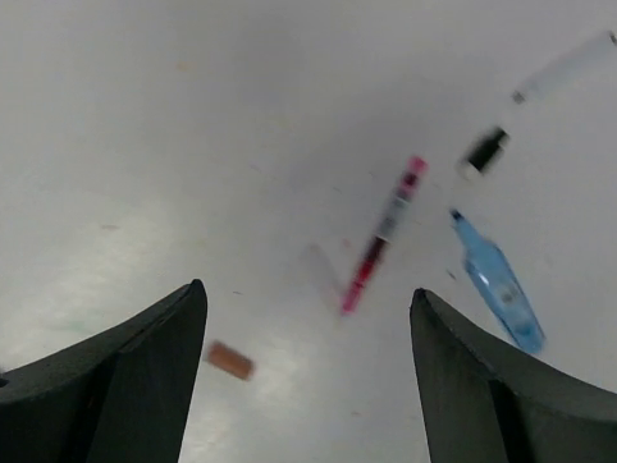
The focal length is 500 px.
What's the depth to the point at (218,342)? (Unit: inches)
12.9 inches.
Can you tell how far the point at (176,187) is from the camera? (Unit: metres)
0.322 metres.
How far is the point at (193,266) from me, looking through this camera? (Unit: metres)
0.325 metres.
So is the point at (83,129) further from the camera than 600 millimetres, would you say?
No.
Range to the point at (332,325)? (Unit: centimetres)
33.8 centimetres.
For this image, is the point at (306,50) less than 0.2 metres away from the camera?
No.
